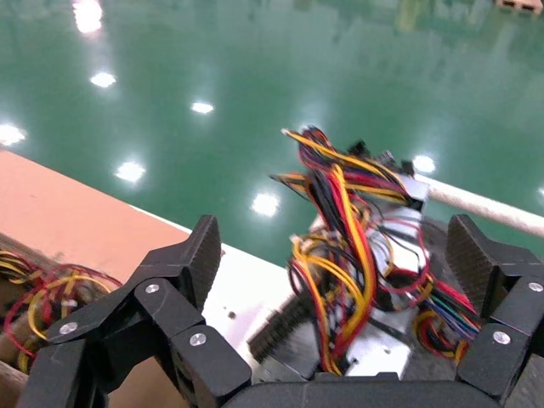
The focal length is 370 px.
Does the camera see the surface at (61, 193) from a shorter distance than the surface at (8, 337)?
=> no
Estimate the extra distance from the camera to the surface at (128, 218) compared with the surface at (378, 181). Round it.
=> approx. 12 cm
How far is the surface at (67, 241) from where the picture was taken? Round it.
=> approx. 41 cm
